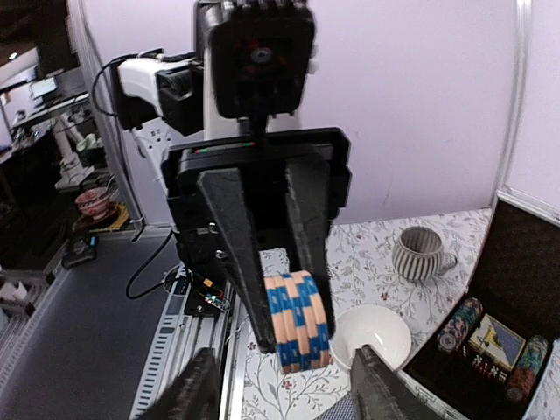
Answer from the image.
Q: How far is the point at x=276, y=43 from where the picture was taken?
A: Estimated at 9.0 centimeters.
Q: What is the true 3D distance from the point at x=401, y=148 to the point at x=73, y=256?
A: Straight line: 87.8 centimeters.
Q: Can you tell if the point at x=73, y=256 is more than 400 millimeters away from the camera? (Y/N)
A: Y
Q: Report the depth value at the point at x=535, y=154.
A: I'd say 53.7 centimeters.
